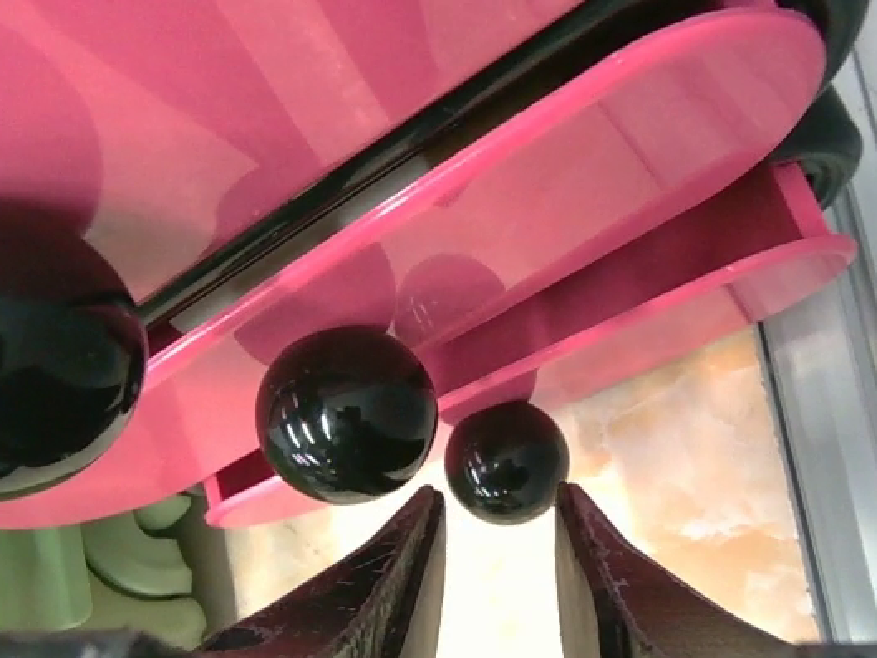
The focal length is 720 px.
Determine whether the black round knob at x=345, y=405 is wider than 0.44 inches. yep
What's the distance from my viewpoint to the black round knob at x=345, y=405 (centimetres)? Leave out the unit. 10.4
